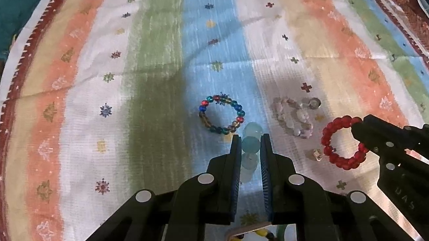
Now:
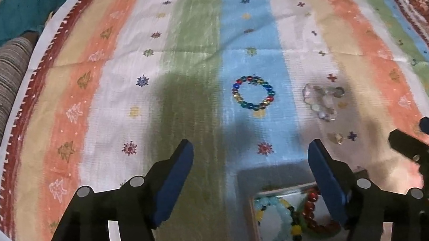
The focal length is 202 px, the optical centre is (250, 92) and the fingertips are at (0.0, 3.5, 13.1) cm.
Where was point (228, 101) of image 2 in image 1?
[195, 127]
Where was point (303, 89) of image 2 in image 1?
[275, 104]
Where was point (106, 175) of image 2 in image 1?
[86, 216]
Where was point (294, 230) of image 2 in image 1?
out of view
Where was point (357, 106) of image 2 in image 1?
[335, 116]
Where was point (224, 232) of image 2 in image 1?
out of view
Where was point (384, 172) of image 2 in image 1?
[366, 184]
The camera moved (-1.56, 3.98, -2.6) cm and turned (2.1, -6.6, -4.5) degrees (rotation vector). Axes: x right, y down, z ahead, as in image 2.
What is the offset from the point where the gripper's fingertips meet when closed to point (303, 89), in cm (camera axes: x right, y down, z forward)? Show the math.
Match in image 1: (275, 104)
Lens distortion: small
With the camera's turn undone = (275, 104) rotated by (-2.1, 6.6, 4.5) degrees = (298, 115)
Parallax in y = 115 − 89 = 26 px
Pixels from centre = 115 − 92 = 23 px
Depth = (focal length × move down − pixels from centre × move ahead) / parallax = (202 × 3.98 − 23 × (-2.6)) / 26 = (803.96 − (-59.8)) / 26 = 863.76 / 26 = 33.2 cm
Right of the camera ≈ 9.0 cm
Down from the camera ≈ -0.6 cm
Offset = (right, down, depth) − fingertips = (9.0, -0.6, 33.2) − (0.0, 3.5, 13.1) = (9.0, -4.1, 20.1) cm
Between the fingers? no
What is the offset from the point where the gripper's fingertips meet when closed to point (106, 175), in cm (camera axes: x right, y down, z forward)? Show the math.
Match in image 1: (86, 216)
Lens distortion: too large to triangulate
Depth ≈ 20.5 cm
Right of the camera ≈ -19.5 cm
Down from the camera ≈ 11.3 cm
Offset = (right, down, depth) − fingertips = (-19.5, 11.3, 20.5) − (0.0, 3.5, 13.1) = (-19.5, 7.8, 7.4) cm
Between the fingers? no
